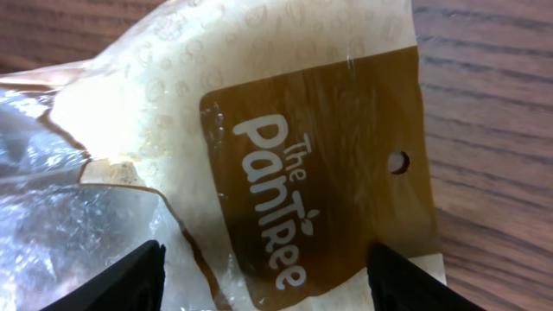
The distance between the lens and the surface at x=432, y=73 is 0.086 m.
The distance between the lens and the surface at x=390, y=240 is 0.095 m.
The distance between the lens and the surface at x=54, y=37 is 0.108 m.
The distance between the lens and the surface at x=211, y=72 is 0.086 m.
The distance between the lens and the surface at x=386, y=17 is 0.084 m.
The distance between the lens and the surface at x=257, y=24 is 0.085 m.
